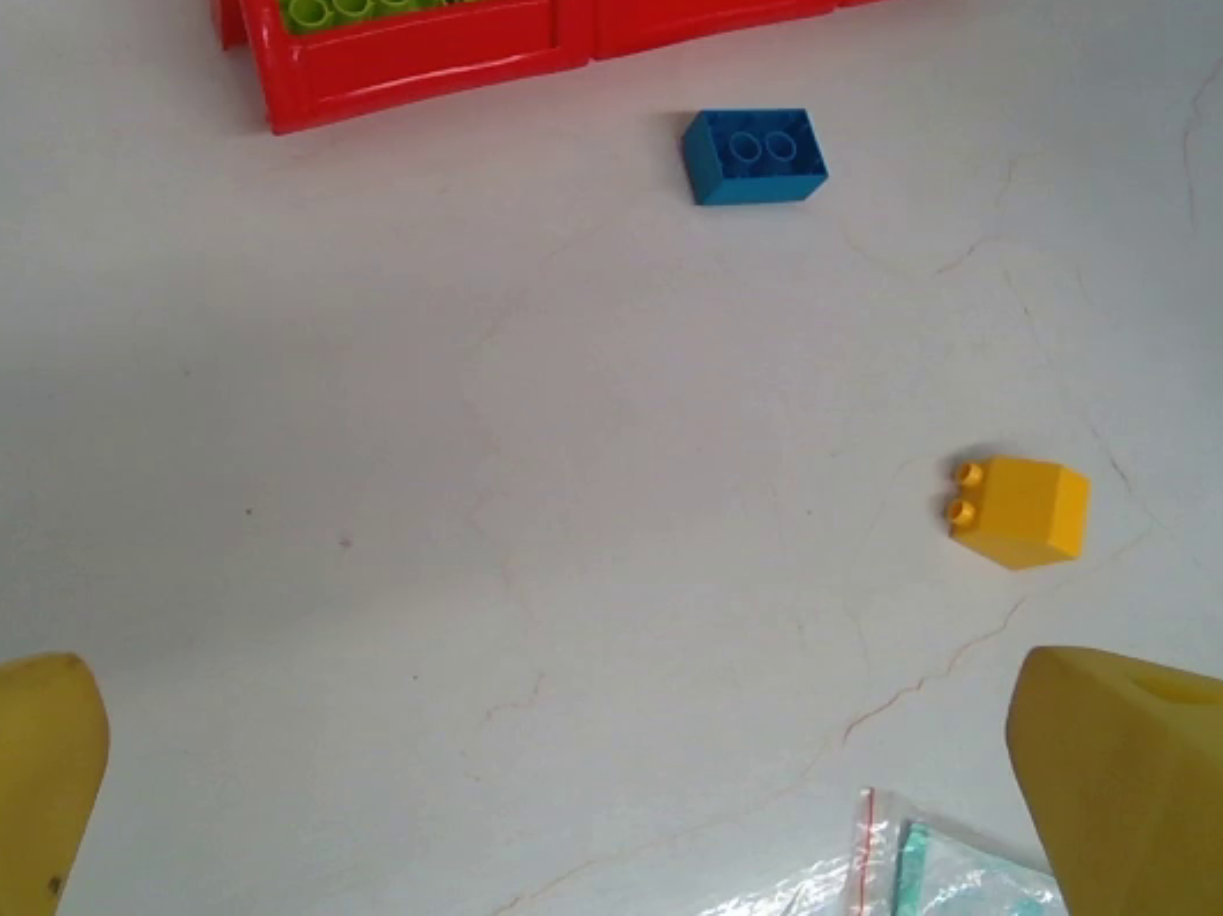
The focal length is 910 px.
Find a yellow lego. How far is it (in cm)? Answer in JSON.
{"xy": [1016, 511], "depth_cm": 31.9}
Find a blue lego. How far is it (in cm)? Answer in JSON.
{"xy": [751, 155], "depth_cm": 34.4}
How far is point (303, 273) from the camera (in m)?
0.299
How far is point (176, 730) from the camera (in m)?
0.245
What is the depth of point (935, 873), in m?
0.287
